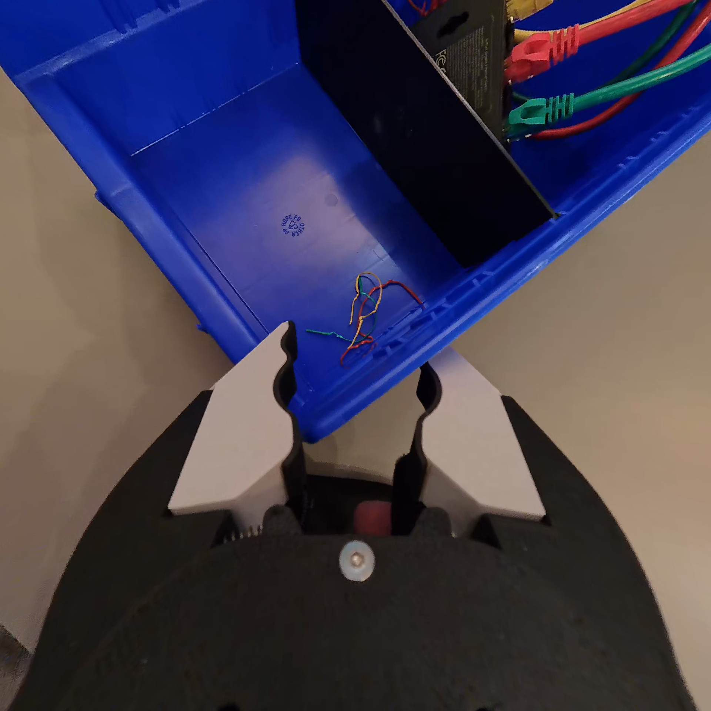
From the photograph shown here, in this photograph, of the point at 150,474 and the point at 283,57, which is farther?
the point at 283,57

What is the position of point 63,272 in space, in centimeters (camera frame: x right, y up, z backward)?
(-17.2, 4.9, -17.6)

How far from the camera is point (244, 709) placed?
0.120 ft

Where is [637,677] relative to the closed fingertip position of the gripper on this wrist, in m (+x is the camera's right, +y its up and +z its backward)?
(0.038, -0.059, 0.111)

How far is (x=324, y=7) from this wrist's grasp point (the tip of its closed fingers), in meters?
0.172

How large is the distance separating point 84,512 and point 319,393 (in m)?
0.150

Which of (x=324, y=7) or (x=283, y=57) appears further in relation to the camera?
(x=283, y=57)

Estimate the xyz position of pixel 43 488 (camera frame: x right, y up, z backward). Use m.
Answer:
(-0.170, -0.072, -0.163)

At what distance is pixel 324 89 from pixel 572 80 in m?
0.164

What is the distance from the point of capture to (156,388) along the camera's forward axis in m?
0.175

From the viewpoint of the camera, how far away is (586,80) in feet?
0.629

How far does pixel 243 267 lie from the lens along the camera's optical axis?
188 mm

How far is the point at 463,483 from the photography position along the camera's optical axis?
6.6 centimetres

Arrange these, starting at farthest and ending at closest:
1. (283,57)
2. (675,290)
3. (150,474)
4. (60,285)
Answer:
1. (675,290)
2. (283,57)
3. (60,285)
4. (150,474)

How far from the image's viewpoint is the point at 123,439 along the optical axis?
17.0 cm

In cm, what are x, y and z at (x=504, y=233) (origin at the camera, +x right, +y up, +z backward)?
(7.9, 6.4, -15.8)

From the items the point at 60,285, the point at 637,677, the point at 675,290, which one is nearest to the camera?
the point at 637,677

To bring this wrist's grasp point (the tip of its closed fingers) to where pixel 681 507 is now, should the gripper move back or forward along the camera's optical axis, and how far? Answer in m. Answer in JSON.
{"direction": "forward", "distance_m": 0.051}

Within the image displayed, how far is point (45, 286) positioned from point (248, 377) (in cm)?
17.2

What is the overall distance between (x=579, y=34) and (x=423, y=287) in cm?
12.7

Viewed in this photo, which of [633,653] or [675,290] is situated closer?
[633,653]

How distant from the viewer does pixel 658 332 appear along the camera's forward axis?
0.217 m

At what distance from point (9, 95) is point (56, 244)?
0.100m

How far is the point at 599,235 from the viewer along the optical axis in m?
0.221

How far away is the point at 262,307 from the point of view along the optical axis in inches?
7.36

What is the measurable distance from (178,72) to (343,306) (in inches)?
6.28

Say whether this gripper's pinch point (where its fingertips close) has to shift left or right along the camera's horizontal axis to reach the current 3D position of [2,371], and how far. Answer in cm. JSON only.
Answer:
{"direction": "left", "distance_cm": 19.8}
